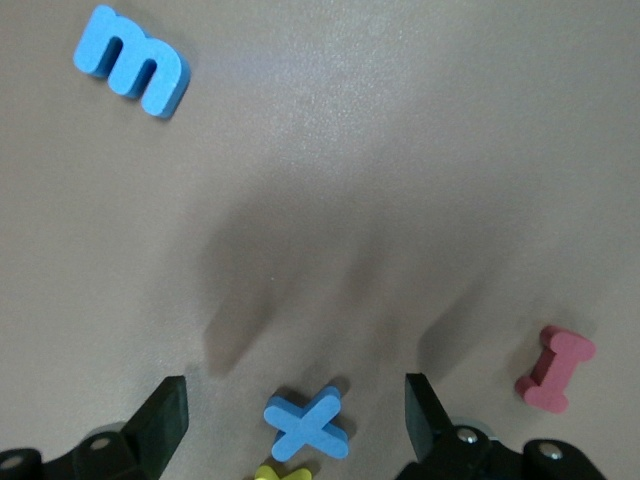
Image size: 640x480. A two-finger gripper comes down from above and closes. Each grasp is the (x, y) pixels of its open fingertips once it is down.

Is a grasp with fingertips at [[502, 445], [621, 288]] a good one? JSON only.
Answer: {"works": true}

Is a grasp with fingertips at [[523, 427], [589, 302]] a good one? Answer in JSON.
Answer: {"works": true}

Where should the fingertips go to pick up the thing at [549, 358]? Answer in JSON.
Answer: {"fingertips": [[504, 412], [601, 316]]}

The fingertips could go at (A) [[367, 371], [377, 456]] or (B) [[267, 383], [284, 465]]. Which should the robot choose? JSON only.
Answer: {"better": "B", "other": "misses"}

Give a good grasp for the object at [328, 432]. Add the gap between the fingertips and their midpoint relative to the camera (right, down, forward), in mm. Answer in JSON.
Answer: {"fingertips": [[246, 429], [372, 413]], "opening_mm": 53, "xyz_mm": [-6, 74, 159]}

